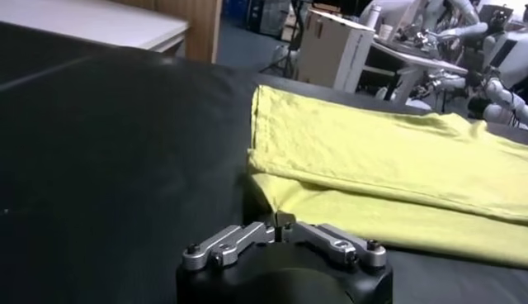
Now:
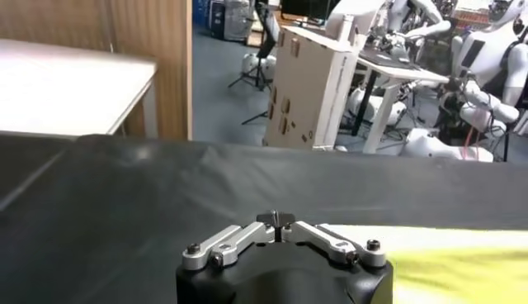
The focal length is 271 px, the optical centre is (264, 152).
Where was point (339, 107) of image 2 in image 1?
[353, 81]
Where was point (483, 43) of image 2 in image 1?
[515, 42]
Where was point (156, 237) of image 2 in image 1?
[165, 96]
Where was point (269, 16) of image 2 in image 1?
[303, 8]
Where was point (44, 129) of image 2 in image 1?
[94, 40]
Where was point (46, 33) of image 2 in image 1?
out of view
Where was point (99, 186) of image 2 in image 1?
[130, 69]
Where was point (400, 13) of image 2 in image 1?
[435, 13]
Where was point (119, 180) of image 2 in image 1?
[145, 69]
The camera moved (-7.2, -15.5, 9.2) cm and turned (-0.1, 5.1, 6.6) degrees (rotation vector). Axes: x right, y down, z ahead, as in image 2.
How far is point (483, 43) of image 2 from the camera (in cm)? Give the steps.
Same point in image 1: (515, 42)
Lens distortion: small
With the camera's turn undone = (515, 42) rotated by (0.1, -5.1, -6.6) degrees = (461, 24)
Disparity in x = 461 - 483 = -22 px
Pixels from centre = 461 - 264 = 197 px
Depth = (focal length · move right - pixels from centre · move ahead) / disparity = (271 · (-7.2) - 197 · 9.2) / (-22) = (-1951.2 - 1812.4) / (-22) = -3763.6 / (-22) = 171.1 cm
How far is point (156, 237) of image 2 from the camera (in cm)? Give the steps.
Same point in image 1: (165, 96)
Lens distortion: small
With the camera's turn undone = (165, 96) rotated by (0.1, -5.1, -6.6) degrees = (131, 107)
Disparity in y = 107 - 237 = -130 px
Pixels from centre = 107 - 152 = -45 px
Depth = (focal length · move down - pixels from centre · move ahead) / disparity = (271 · (-15.5) - (-45) · 9.2) / (-130) = (-4200.5 - (-414)) / (-130) = -3786.5 / (-130) = 29.1 cm
